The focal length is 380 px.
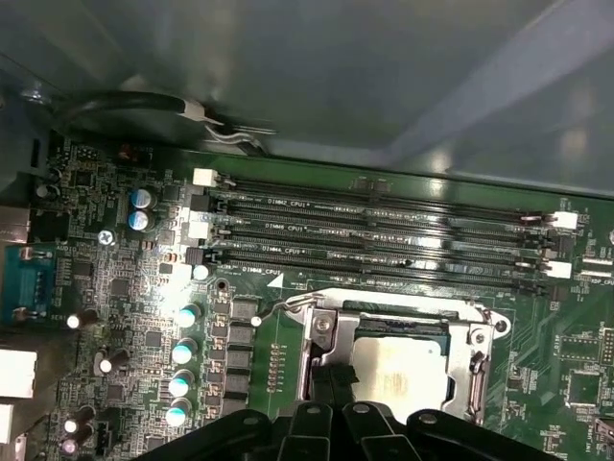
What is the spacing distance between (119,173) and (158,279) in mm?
48

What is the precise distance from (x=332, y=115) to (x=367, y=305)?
0.284 feet

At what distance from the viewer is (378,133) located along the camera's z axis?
0.126m

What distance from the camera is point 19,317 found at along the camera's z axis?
15.1 centimetres

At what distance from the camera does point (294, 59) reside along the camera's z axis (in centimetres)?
8.2

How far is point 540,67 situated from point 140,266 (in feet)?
0.500

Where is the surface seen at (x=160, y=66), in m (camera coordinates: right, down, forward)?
(-0.035, -0.040, 0.091)

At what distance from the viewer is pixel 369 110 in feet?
0.348

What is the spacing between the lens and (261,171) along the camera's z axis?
162mm

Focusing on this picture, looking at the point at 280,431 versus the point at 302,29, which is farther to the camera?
the point at 280,431

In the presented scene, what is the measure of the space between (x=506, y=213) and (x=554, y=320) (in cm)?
5.6

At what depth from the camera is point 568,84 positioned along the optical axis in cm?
7.0

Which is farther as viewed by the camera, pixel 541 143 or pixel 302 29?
pixel 541 143

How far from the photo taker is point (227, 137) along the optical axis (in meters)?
0.141

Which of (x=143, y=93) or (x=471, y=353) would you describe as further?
(x=471, y=353)

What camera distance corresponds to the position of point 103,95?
10.0 cm

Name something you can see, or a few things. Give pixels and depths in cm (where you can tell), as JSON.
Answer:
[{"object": "silver cpu cover", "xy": [325, 336], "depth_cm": 16.3}, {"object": "thin wire locking lever", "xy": [271, 313]}]

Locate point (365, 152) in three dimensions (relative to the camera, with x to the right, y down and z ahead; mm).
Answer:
(24, -33, 154)
